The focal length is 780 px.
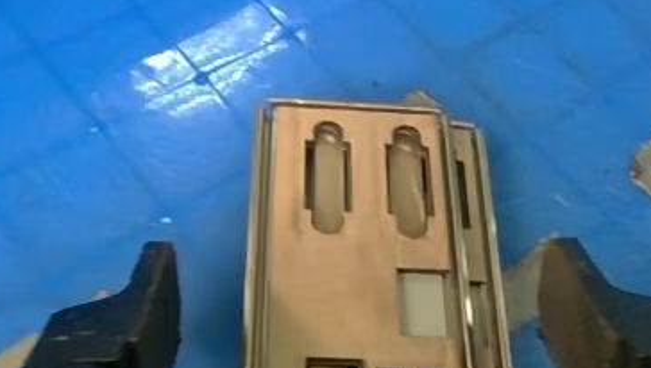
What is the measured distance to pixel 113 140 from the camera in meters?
0.212

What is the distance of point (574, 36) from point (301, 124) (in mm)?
108

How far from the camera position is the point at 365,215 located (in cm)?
18.5

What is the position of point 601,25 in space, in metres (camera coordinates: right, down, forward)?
(0.090, -0.052, 0.261)

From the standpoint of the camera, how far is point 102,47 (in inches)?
9.11

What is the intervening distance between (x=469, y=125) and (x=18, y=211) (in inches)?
4.71

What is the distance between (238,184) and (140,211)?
2.6cm

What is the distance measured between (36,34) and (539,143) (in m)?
0.151

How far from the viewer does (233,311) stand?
184 millimetres

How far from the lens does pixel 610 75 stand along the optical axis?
247 millimetres

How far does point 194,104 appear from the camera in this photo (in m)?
0.222

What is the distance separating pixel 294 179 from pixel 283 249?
0.020 metres

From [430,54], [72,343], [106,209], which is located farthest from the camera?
[430,54]

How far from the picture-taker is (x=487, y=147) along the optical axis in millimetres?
224

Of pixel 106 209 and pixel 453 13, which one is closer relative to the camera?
pixel 106 209

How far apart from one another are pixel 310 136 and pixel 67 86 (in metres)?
0.075

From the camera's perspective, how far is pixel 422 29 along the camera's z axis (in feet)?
0.819

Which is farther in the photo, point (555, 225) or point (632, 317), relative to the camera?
point (555, 225)

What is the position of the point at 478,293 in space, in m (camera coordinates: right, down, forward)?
(0.035, 0.026, 0.180)

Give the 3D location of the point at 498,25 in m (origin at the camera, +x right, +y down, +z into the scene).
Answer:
(0.055, -0.050, 0.254)

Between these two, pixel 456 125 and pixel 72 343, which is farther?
pixel 456 125

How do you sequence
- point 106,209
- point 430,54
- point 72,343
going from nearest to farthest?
point 72,343
point 106,209
point 430,54

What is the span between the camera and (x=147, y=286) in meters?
0.142
